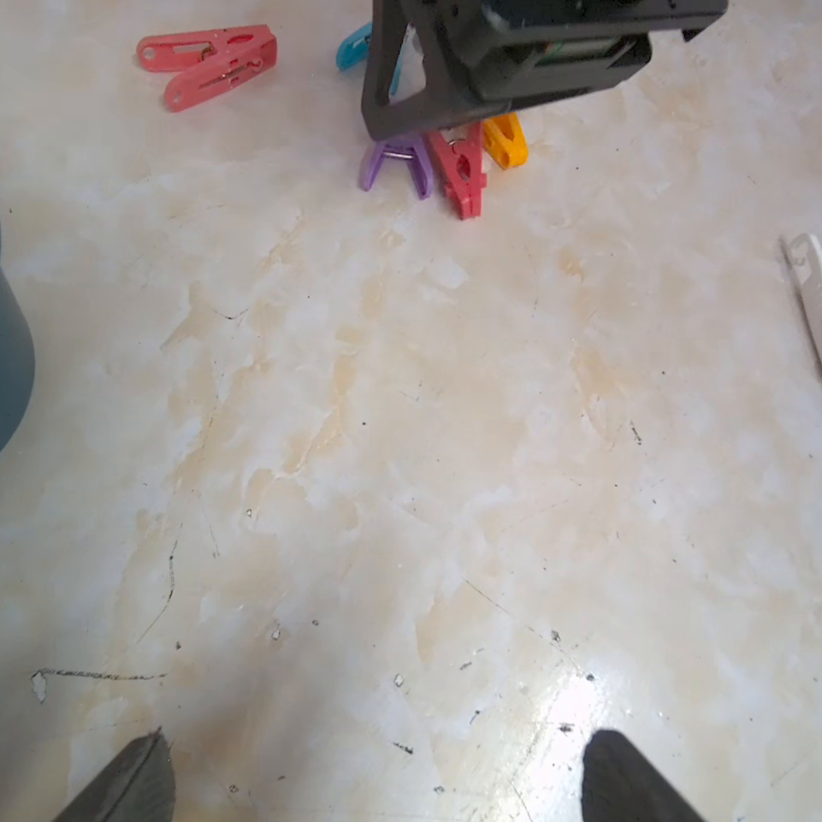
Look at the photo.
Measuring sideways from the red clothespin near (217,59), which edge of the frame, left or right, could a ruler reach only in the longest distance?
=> right
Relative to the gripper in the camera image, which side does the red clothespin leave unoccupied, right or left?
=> right
